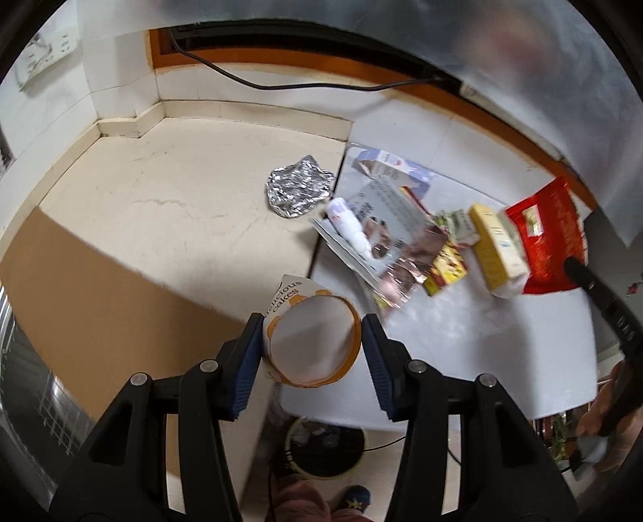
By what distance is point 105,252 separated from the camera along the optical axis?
0.222m

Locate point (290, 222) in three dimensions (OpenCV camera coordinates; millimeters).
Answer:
(-28, -36, 278)

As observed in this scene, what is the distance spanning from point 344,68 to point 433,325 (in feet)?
1.150

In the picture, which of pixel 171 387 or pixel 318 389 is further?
pixel 318 389

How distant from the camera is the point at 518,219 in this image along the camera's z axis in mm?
182

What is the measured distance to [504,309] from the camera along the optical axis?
25.4 centimetres

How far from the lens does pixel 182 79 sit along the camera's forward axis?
33.1cm

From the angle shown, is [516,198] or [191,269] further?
[516,198]

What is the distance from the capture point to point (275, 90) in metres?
0.307

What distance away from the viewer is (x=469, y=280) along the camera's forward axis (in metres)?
0.270

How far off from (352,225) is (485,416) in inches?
8.48

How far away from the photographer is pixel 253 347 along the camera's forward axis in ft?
0.297

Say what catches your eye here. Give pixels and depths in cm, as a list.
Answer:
- orange-and-white paper cake cup (312, 341): 10.3 cm

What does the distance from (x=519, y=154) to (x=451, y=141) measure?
13.2cm

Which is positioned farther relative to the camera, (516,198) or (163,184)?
(516,198)

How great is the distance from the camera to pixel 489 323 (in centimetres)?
24.0

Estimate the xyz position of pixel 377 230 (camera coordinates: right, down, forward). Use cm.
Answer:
(6.2, -2.3, 24.7)

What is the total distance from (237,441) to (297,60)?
456 millimetres
